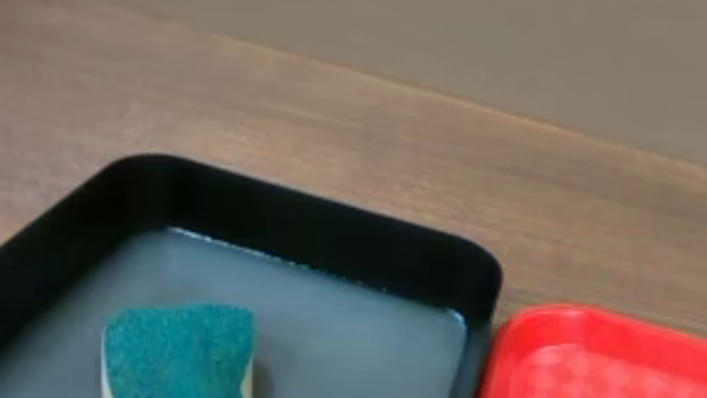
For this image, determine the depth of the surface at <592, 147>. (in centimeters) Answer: Its depth is about 58.4 cm.
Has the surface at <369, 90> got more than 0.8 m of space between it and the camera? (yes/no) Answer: no
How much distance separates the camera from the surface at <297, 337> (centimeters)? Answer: 35.8 cm.
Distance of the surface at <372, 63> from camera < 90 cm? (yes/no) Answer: yes
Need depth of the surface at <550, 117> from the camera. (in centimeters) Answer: It's roughly 60.2 cm from the lens.
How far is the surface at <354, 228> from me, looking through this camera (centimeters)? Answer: Looks like 38.6 cm.
